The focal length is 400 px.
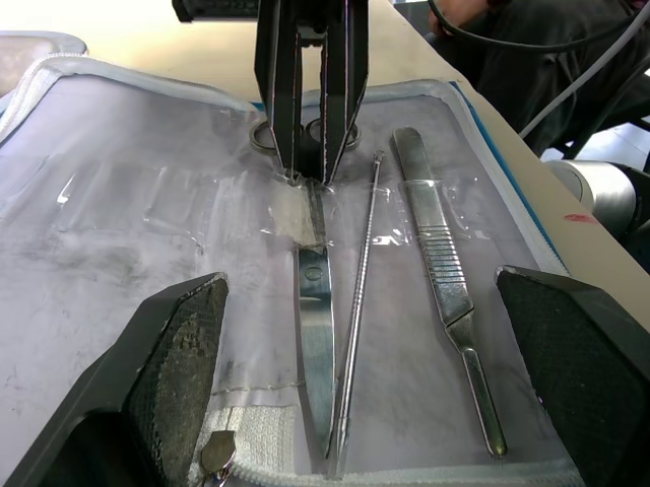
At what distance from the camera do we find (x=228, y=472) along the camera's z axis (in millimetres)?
71

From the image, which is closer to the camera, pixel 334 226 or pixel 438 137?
pixel 334 226

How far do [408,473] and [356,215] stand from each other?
69 mm

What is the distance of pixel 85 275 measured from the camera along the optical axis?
10.1 centimetres

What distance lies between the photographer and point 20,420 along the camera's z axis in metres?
0.076

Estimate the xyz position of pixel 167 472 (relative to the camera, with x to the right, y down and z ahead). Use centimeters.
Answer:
(-2.5, 3.7, 6.2)

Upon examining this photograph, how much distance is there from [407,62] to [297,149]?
122 millimetres

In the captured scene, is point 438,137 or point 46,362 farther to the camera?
point 438,137

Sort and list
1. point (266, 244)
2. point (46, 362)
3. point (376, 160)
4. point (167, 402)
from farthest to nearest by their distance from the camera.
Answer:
point (376, 160) > point (266, 244) > point (46, 362) > point (167, 402)

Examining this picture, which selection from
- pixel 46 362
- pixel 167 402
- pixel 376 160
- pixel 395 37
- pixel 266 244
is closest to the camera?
pixel 167 402

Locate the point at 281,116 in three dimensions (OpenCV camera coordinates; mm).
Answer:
(-14, -40, 127)

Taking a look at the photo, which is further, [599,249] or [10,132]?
[10,132]

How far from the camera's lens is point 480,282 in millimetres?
101

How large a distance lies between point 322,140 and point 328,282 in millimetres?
52

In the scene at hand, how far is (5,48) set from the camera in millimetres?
252

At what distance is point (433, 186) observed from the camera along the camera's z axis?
0.128 meters

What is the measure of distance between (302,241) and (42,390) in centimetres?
6.7

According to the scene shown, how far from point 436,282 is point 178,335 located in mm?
62

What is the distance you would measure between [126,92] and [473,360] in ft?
0.548

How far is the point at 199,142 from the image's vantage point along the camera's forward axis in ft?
0.479

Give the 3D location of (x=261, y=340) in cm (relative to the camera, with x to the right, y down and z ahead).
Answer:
(-1.5, 2.2, 9.0)

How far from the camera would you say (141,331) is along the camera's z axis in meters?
0.065

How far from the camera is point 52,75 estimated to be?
169 mm
